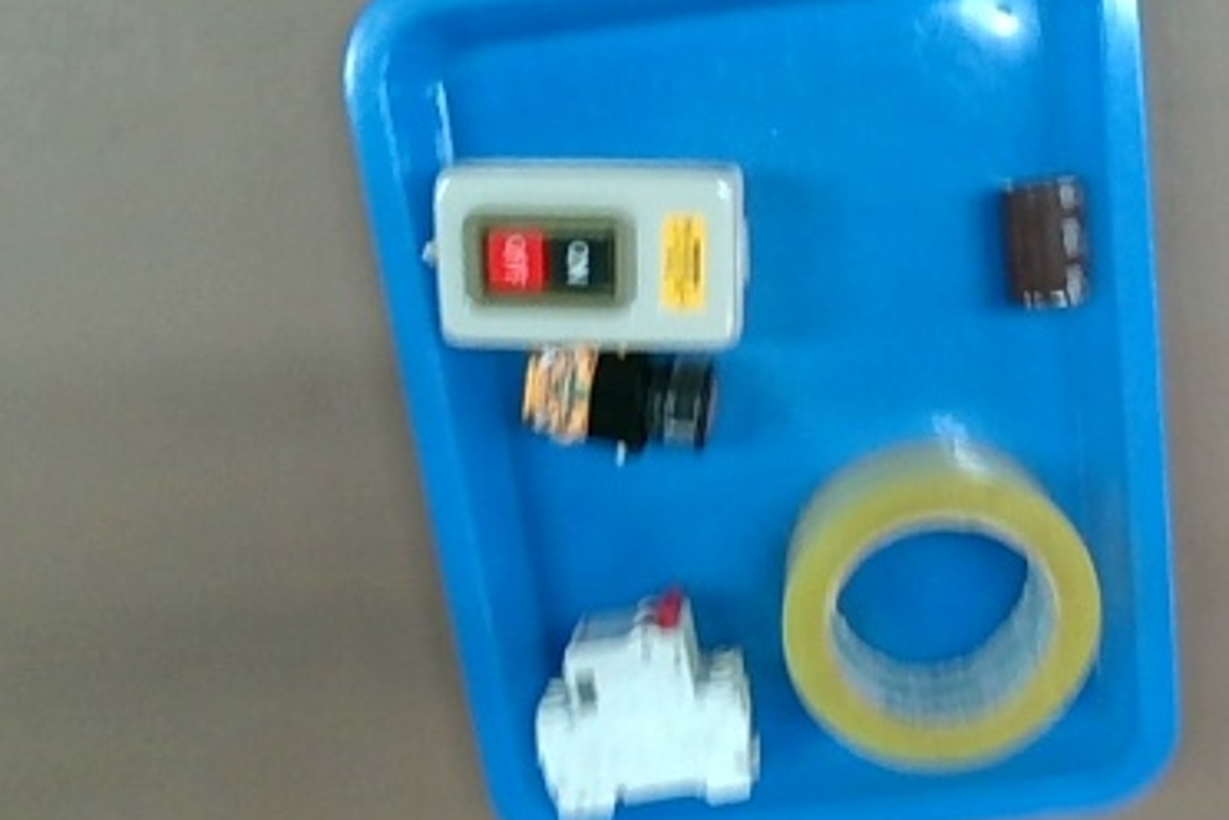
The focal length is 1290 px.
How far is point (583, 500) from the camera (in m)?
0.493
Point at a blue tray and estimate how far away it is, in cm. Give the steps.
Position in the image: (887, 61)
Edges: (417, 436), (1154, 334)
Size in pixels = √((1154 − 417)² + (436 − 334)²) = 744 px
Actual size ≈ 26.1 cm
Depth = focal length × actual size / size in pixels = 1290 × 26.1 / 744 = 45.3 cm
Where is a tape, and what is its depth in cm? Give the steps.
Position in the image: (963, 712)
Edges: (943, 444), (943, 768)
Size in pixels = 768 − 444 = 324 px
Actual size ≈ 11.8 cm
Depth = focal length × actual size / size in pixels = 1290 × 11.8 / 324 = 47.0 cm
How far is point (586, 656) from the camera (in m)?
0.471
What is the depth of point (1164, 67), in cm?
44.9
